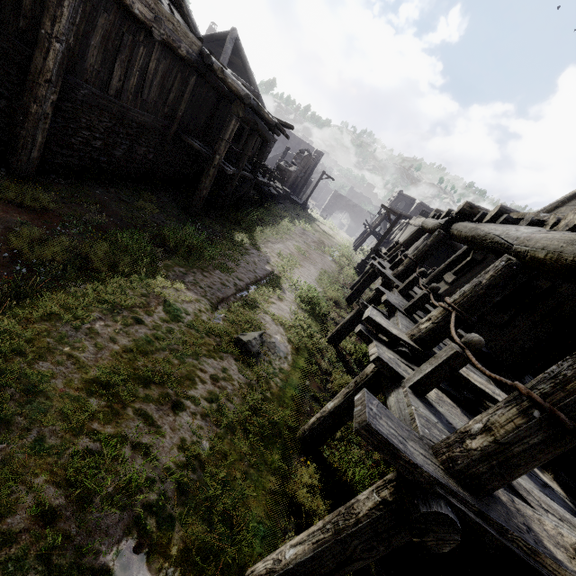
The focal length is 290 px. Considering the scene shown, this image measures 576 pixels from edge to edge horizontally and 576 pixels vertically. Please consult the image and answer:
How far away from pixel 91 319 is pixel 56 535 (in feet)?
9.46

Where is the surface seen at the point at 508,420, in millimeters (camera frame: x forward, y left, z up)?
(2043, -1561, -942)

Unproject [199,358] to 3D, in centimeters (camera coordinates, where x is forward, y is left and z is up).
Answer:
(541, 167, -133)

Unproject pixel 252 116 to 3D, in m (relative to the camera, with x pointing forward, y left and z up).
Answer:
(11.64, 1.44, 6.93)

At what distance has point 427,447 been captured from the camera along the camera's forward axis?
2312 millimetres

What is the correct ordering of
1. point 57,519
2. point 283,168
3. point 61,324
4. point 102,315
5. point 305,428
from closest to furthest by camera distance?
1. point 57,519
2. point 61,324
3. point 102,315
4. point 305,428
5. point 283,168

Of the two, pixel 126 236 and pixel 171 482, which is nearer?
pixel 171 482

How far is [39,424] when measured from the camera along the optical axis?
3209 millimetres

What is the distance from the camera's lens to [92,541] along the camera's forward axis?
2.68 metres

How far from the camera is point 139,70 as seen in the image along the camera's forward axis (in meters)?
8.65

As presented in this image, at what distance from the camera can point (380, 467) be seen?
6.00 metres

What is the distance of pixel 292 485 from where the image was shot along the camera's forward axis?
174 inches

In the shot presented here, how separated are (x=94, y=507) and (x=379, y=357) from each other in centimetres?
340

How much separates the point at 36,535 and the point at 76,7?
30.6 feet

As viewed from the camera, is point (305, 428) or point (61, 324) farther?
point (305, 428)

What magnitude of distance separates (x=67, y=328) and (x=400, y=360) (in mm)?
4924

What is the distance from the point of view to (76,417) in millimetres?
3484

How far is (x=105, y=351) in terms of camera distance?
14.5 ft

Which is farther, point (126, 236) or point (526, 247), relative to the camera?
point (126, 236)

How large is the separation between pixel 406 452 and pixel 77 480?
3280mm

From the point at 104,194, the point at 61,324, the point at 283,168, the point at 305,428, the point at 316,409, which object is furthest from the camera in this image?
the point at 283,168

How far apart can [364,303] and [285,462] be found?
3.22m

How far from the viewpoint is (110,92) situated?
809 centimetres
